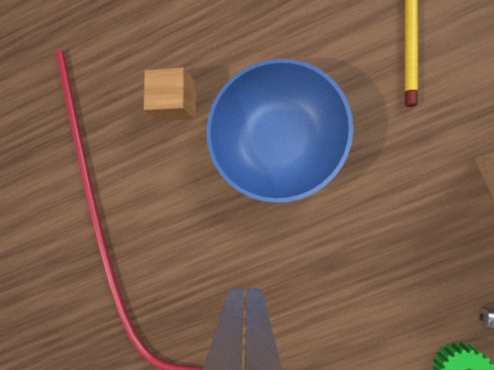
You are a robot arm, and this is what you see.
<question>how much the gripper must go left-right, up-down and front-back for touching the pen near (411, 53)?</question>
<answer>right by 12cm, up by 6cm, forward by 19cm</answer>
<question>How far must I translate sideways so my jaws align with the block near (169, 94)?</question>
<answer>left by 6cm</answer>
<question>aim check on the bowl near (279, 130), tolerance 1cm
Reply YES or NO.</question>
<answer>NO</answer>
